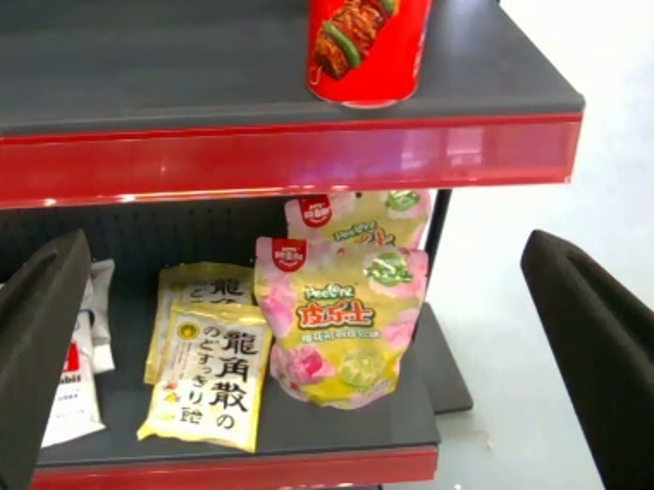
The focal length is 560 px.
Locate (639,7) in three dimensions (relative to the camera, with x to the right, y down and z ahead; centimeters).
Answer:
(151.3, -116.1, 303.7)

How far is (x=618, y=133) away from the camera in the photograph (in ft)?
7.31

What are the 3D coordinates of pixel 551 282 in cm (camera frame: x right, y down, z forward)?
(4.7, 0.8, 12.7)

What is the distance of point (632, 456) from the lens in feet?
0.32

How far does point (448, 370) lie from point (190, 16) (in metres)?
1.10

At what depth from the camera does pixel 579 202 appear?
192.9 cm

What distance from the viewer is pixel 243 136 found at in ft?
1.03

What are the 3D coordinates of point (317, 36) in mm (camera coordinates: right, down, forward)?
(-6, -112, 314)

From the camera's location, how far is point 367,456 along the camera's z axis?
64.1cm

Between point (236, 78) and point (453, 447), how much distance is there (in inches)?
42.89

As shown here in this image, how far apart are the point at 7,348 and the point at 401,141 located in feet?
0.89

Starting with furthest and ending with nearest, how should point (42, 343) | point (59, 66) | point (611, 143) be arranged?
point (611, 143), point (59, 66), point (42, 343)

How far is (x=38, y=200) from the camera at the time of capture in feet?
0.99

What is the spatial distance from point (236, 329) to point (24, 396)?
0.63 m

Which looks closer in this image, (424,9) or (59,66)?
(424,9)

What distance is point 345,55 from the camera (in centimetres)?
30.8

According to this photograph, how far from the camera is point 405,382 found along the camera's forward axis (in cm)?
71.9

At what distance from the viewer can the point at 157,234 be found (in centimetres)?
75.9

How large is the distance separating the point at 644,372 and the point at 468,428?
1264 millimetres

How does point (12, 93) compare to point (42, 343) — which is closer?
point (42, 343)

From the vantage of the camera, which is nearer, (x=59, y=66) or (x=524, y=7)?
(x=59, y=66)

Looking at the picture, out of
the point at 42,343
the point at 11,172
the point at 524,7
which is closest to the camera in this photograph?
the point at 42,343

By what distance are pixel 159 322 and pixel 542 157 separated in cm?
51.9
